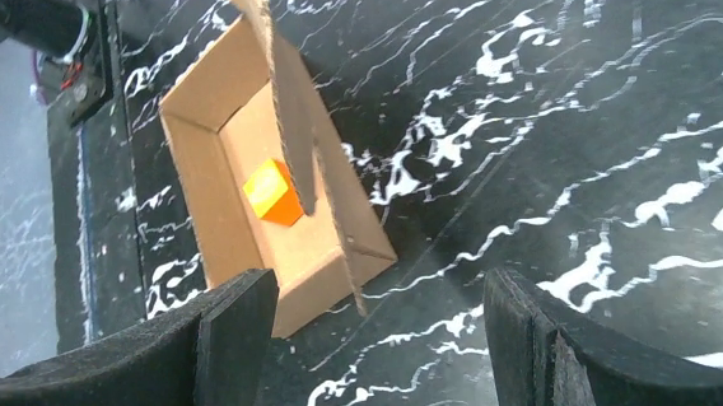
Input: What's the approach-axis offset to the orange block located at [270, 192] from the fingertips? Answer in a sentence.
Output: The along-axis distance from the fingertips to the orange block located at [270, 192] works out to 5.0 inches.
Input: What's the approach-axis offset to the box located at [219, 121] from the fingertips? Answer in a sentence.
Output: The along-axis distance from the fingertips to the box located at [219, 121] works out to 8.7 inches.
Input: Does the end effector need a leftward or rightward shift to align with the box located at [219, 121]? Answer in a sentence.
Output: Aligning the TCP with the box located at [219, 121] requires a shift to the left.
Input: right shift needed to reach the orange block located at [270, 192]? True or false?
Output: False
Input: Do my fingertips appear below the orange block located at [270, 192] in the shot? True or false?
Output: True.
